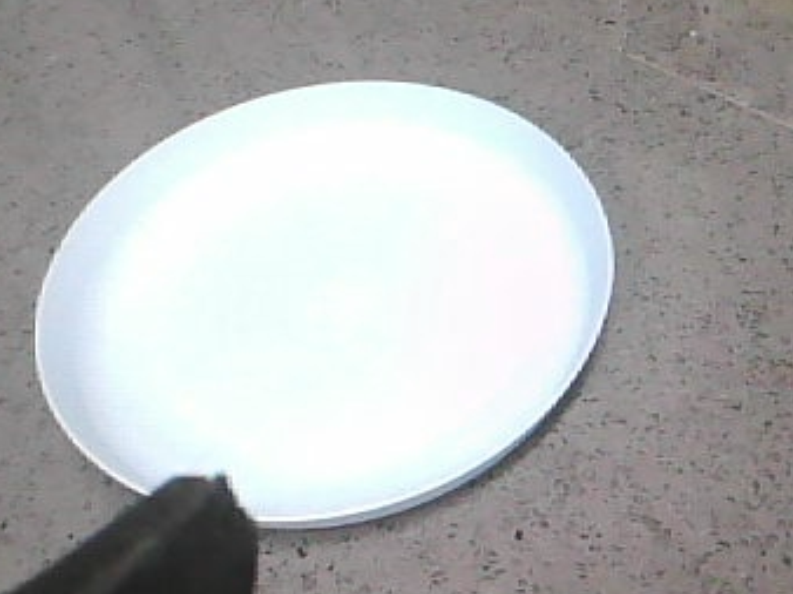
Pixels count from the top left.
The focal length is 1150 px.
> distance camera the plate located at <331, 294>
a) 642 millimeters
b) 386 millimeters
b
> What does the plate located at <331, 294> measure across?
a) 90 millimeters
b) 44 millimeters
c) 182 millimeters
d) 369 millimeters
c
